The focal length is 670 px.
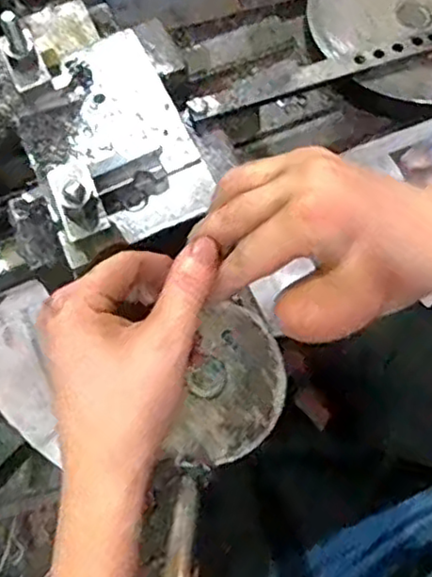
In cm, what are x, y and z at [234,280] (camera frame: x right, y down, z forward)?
(0.9, -0.5, 31.8)

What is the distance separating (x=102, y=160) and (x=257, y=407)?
0.644ft

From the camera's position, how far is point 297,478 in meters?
0.650

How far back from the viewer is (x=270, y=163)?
31.2 centimetres

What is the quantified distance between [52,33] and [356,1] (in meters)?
0.274

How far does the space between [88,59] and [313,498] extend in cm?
43.1

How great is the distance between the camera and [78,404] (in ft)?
0.983

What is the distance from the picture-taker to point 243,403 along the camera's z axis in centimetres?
43.2

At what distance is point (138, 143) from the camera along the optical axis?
0.470 m

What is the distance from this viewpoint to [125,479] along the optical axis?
29.4cm

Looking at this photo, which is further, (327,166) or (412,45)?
(412,45)

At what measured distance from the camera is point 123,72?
494 mm

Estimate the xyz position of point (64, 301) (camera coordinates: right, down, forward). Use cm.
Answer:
(-6.6, 0.5, 29.5)

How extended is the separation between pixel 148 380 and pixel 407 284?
0.389ft

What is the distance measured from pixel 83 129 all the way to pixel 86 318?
0.226 meters

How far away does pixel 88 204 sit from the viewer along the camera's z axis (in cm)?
40.3

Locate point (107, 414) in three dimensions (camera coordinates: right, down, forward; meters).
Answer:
(-0.046, 0.052, 0.296)

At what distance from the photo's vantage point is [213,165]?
0.532 meters

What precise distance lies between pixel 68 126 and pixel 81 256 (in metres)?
0.112
